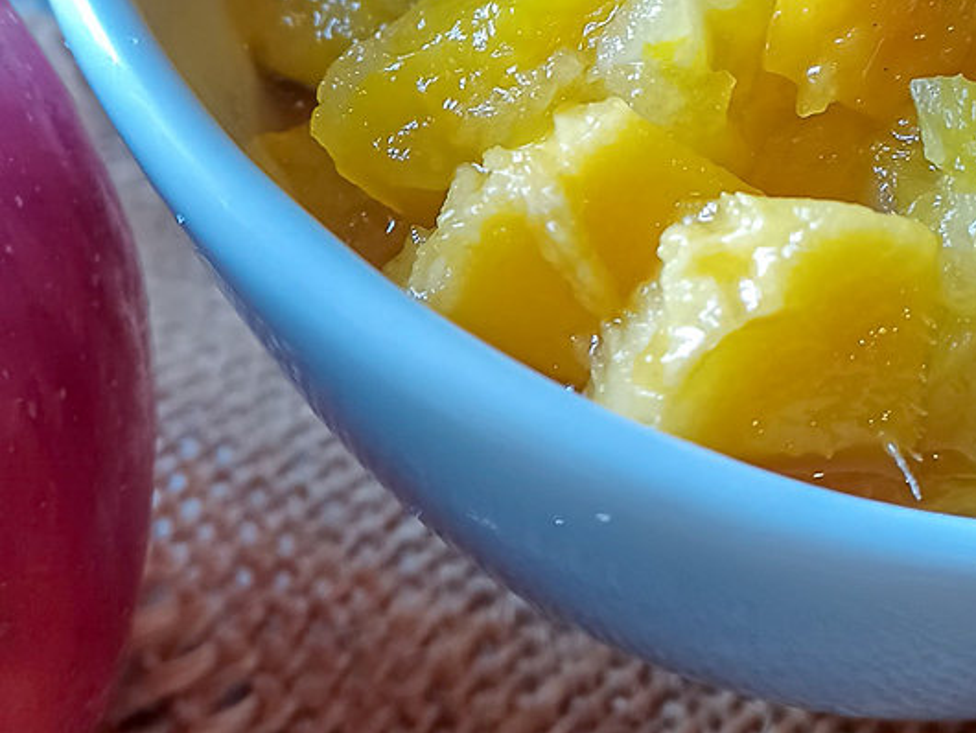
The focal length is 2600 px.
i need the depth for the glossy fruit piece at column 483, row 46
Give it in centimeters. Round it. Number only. 23
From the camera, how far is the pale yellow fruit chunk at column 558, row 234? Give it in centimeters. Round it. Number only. 21
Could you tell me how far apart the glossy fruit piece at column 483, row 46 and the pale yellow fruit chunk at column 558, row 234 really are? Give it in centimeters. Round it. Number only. 3
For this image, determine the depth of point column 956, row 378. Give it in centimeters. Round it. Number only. 22
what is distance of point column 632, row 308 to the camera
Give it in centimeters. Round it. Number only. 21
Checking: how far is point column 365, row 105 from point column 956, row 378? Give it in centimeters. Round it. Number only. 6
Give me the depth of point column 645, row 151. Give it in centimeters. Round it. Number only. 21
